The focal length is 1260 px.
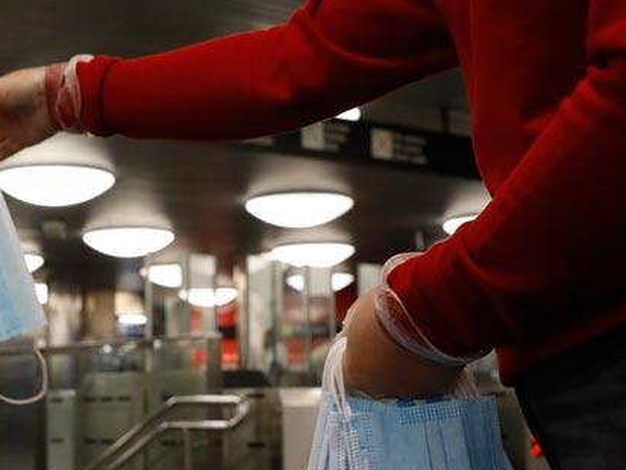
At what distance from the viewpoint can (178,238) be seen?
16211 mm

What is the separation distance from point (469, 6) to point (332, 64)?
29 cm

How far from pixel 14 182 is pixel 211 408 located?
115 inches

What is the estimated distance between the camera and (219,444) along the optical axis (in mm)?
7857

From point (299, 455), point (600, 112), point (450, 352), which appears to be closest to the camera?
point (600, 112)

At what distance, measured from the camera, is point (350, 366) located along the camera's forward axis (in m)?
0.96

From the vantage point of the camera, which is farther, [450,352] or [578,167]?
[450,352]

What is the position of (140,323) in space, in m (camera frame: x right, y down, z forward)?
(-2.86, 1.47, 20.81)

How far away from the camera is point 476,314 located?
2.73 feet

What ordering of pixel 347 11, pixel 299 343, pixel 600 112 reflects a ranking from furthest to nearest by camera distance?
pixel 299 343, pixel 347 11, pixel 600 112

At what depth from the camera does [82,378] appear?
11.4 metres

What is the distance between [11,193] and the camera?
1143 centimetres

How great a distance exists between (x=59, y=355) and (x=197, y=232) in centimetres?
437

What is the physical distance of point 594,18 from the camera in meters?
0.76

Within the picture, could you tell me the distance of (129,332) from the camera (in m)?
20.5

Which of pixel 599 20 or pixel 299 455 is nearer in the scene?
pixel 599 20

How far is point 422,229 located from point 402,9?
14.7 m

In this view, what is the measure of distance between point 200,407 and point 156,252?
793 cm

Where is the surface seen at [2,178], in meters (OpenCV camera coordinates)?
(-2.56, -0.48, 10.24)

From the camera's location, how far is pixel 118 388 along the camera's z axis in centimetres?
1099

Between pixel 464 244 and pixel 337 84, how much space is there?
0.45m

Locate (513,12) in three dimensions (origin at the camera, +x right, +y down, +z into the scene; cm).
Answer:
(13, -15, 89)
